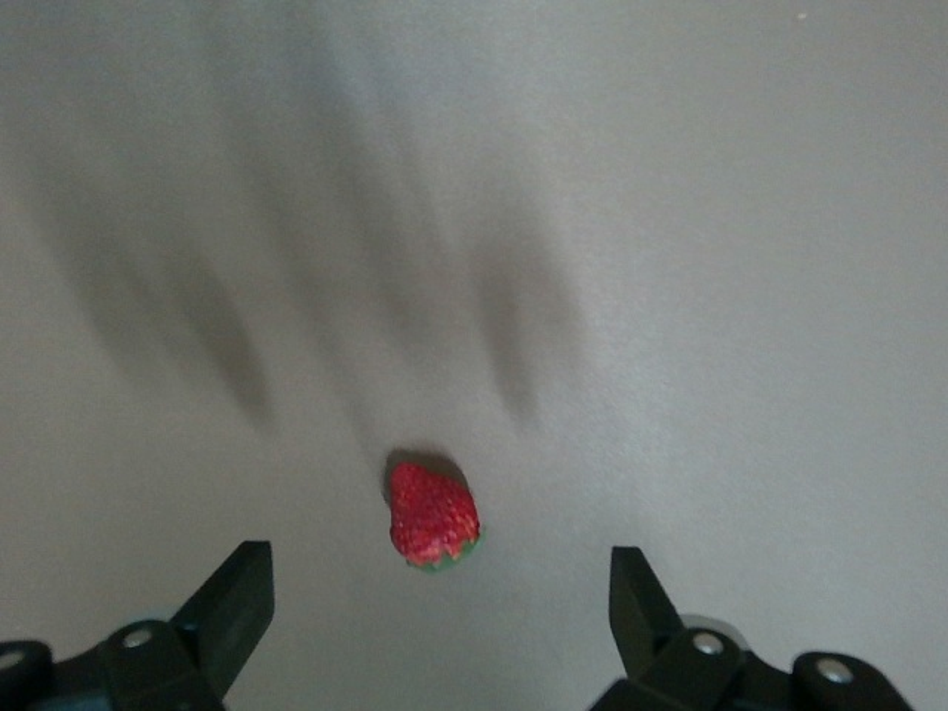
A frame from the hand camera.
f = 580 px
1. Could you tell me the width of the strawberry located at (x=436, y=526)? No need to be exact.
3 centimetres
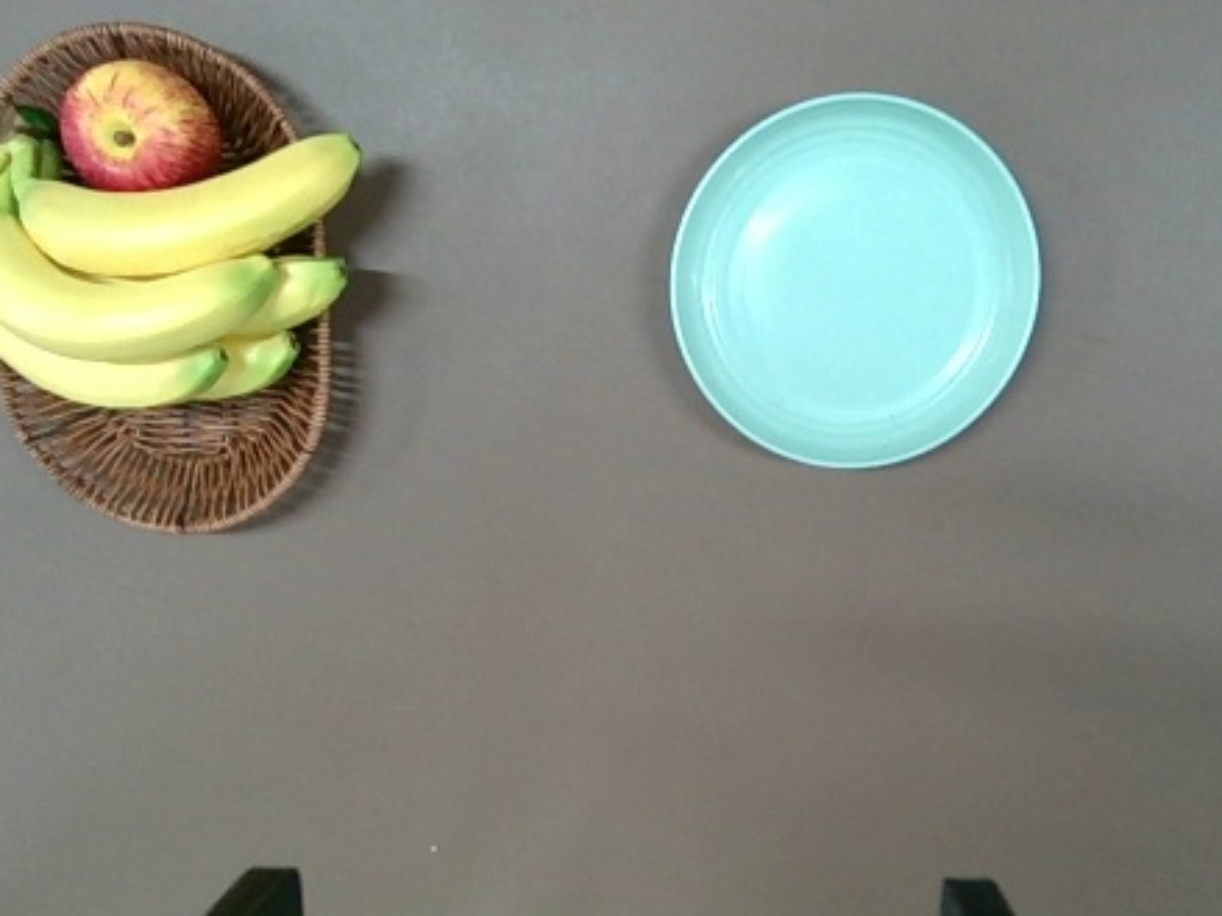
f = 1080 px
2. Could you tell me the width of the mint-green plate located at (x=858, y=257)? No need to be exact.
20 centimetres
